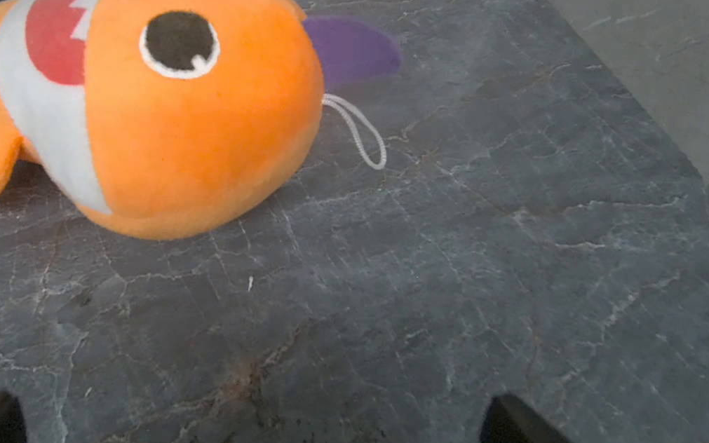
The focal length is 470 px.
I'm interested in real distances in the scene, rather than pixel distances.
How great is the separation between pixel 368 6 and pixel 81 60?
0.253 meters

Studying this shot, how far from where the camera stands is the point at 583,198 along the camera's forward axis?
0.912 feet

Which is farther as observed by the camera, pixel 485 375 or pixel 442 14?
pixel 442 14

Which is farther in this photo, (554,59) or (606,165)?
(554,59)

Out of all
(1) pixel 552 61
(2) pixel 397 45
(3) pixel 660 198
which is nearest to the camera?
(3) pixel 660 198

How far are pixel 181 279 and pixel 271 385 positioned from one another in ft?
0.176

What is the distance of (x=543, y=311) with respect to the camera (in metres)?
0.232

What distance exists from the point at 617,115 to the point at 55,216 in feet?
1.071

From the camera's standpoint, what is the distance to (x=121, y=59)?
12.7cm

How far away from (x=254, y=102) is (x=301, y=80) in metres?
0.021

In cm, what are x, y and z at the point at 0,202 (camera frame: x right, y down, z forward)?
(-16.0, -0.7, 18.7)

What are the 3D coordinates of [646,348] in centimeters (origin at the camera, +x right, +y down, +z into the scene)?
(11.6, 4.6, 23.5)

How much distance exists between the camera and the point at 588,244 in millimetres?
260

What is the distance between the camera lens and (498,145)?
285 mm

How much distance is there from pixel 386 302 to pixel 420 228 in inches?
1.68

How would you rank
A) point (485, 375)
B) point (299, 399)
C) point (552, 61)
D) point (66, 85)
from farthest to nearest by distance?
1. point (552, 61)
2. point (485, 375)
3. point (299, 399)
4. point (66, 85)

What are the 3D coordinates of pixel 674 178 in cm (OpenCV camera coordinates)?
(17.1, -2.6, 30.3)

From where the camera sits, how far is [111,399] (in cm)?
16.4

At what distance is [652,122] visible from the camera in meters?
0.329

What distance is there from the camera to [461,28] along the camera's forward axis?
347mm

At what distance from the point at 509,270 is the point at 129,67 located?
185 mm

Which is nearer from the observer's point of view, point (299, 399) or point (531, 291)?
point (299, 399)

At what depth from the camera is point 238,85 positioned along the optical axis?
137 millimetres
